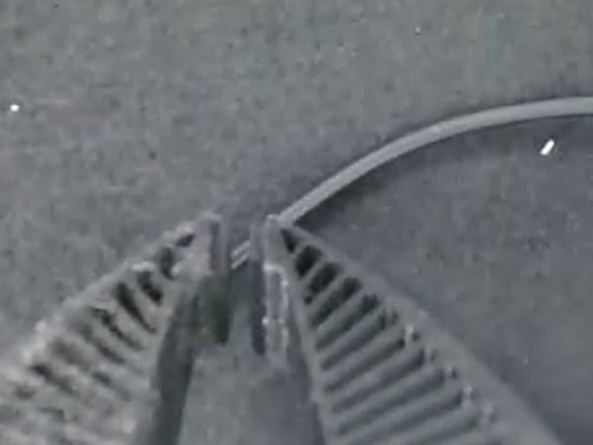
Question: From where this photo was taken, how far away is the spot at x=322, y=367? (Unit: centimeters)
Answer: about 9.7cm

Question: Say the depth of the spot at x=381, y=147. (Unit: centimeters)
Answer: about 14.5cm

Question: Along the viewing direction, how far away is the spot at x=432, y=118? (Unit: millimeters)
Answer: about 146mm

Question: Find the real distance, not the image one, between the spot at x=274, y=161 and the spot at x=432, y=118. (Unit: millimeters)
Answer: about 27mm

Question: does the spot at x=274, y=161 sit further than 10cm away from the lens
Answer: yes

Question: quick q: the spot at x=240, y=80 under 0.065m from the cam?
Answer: no

